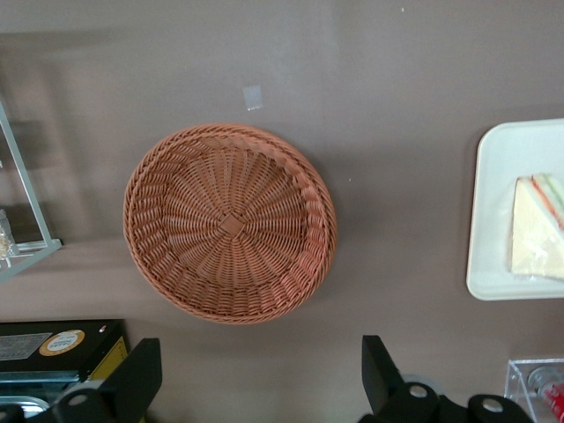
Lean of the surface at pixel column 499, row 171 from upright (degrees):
89
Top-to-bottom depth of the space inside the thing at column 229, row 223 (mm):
43
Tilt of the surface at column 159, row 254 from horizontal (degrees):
60
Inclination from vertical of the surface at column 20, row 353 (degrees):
1
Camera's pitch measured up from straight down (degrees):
18
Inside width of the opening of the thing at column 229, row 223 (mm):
274
